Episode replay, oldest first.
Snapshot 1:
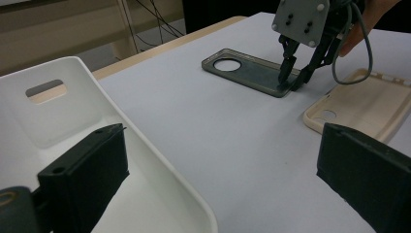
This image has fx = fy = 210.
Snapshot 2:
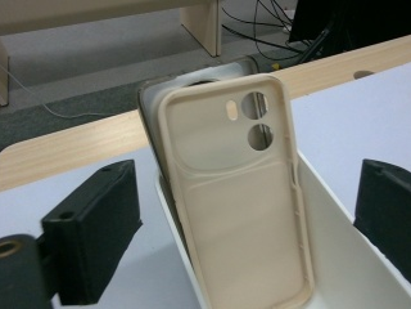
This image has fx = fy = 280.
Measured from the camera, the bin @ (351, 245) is 15.3 centimetres away.
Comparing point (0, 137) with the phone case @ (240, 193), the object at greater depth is point (0, 137).
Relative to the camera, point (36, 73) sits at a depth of 171.2 centimetres.
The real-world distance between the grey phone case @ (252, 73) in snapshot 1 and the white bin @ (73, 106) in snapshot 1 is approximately 27.9 centimetres.
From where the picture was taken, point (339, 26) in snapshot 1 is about 23.7 centimetres away.
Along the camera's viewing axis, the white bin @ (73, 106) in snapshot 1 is 27.8 centimetres out.
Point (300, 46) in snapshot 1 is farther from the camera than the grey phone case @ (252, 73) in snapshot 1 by 7.2 centimetres.
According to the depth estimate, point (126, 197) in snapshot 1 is 20.8 centimetres from the camera.
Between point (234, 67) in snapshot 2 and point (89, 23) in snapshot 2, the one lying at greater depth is point (89, 23) in snapshot 2.
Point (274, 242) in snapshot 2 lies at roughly 19.3 centimetres from the camera.
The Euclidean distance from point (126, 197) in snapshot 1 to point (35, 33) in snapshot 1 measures 154.3 centimetres.
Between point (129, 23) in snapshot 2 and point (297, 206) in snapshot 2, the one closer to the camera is point (297, 206) in snapshot 2.
